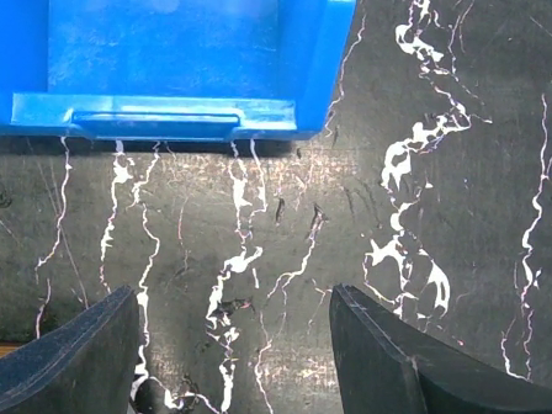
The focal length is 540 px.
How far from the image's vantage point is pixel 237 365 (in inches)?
11.61

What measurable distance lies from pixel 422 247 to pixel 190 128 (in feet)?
0.49

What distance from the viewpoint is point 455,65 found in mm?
320

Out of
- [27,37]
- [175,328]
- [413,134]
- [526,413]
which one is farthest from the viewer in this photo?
[413,134]

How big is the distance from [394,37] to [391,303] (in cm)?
15.3

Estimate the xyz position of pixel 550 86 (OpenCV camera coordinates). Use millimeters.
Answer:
(162, -71, 328)

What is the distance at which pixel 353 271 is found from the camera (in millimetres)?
307

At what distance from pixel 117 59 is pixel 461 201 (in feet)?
0.69

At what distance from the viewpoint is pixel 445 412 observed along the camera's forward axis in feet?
0.23

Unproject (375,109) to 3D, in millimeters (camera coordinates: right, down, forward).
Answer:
(56, -56, 312)

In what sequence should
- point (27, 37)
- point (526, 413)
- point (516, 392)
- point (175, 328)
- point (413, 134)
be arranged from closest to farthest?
point (526, 413) < point (516, 392) < point (27, 37) < point (175, 328) < point (413, 134)

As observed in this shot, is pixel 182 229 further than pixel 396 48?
No

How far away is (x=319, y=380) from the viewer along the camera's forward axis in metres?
0.30

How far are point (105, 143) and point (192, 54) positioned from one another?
6.9 cm

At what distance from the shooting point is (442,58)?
12.57 inches

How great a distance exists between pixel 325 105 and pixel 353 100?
7.9cm

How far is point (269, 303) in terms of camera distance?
0.30m

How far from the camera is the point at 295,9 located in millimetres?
258

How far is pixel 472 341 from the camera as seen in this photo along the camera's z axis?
1.034ft

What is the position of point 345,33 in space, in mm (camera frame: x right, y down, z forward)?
(26, -65, 206)

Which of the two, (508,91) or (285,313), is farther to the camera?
(508,91)

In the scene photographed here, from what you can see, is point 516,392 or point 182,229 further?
point 182,229

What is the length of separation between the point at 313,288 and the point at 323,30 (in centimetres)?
15.0
